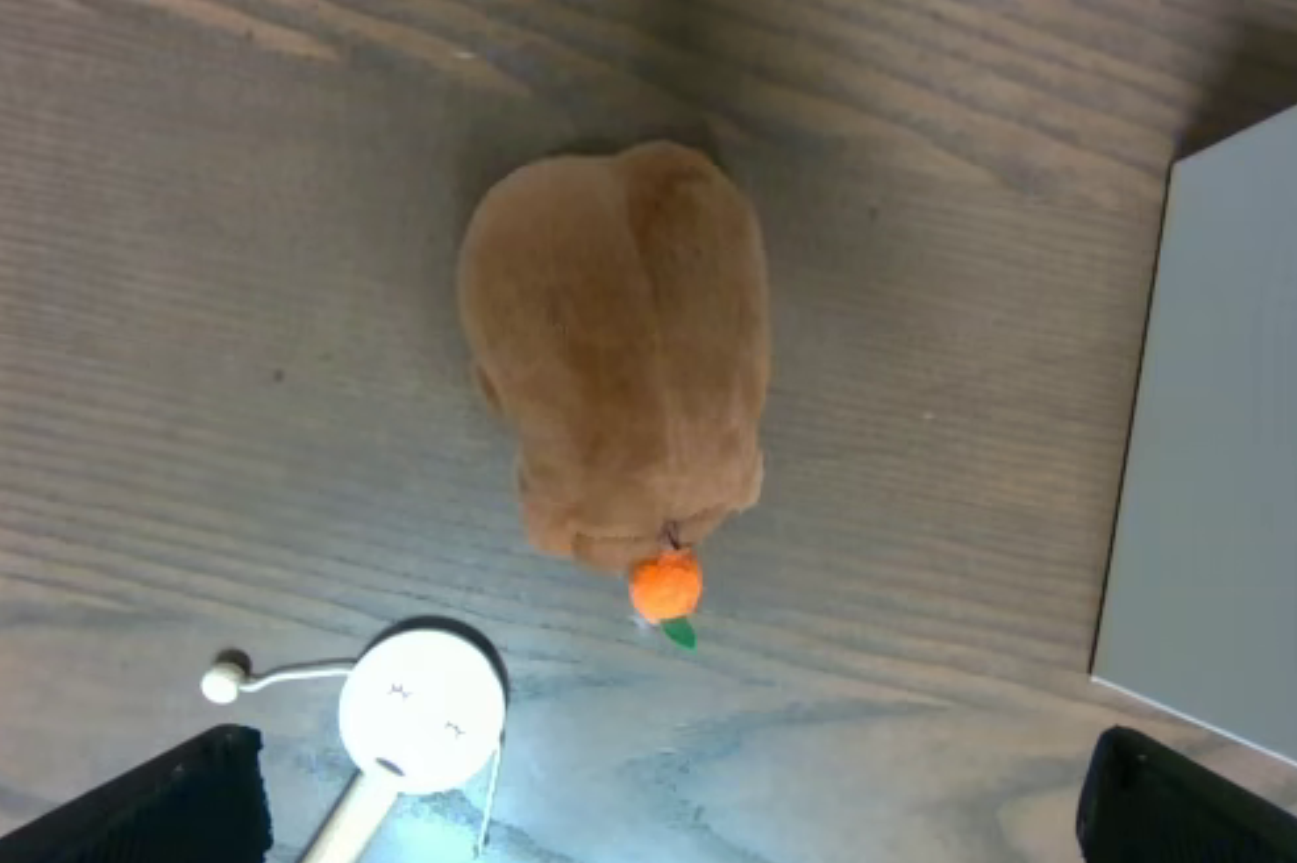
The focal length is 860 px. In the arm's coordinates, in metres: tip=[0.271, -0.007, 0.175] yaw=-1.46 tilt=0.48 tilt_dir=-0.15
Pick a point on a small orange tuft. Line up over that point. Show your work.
Small orange tuft: at (669, 574)
Spot straight below the gripper: (582, 581)
Error right in the image ≈ 0.021 m
Error up in the image ≈ 0.008 m
Image right, in the arm's axes = (cos(yaw), sin(yaw)) = (cos(-1.46), sin(-1.46)) = (0.111, -0.994)
Image up, in the arm's axes = (-sin(yaw), cos(yaw)) = (0.994, 0.111)
Move = error right * image right + error up * image up = 0.021 * (0.111, -0.994) + 0.008 * (0.994, 0.111) = (0.010, -0.020) m
Goal = tip + move = (0.271, -0.007) + (0.010, -0.020) = (0.281, -0.027) m
Distance to move = sqrt(0.010^2 + (-0.020)^2) = 0.022 m
Lined up to begin with (within 0.02 m)? 0.022 >= 0.02, so no
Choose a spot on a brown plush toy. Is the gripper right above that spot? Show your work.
Brown plush toy: at (611, 274)
Spot straight below the gripper: (582, 581)
Error right in the image ≈ 0.002 m
Error up in the image ≈ 0.080 m
Image right, in the arm's axes = (cos(yaw), sin(yaw)) = (cos(-1.46), sin(-1.46)) = (0.111, -0.994)
Image up, in the arm's axes = (-sin(yaw), cos(yaw)) = (0.994, 0.111)
Move = error right * image right + error up * image up = 0.002 * (0.111, -0.994) + 0.080 * (0.994, 0.111) = (0.080, 0.007) m
Goal = tip + move = (0.271, -0.007) + (0.080, 0.007) = (0.351, 0.000) m
Distance to move = sqrt(0.080^2 + 0.007^2) = 0.080 m
Lined up (within 0.02 m)? 0.080 >= 0.02, so no
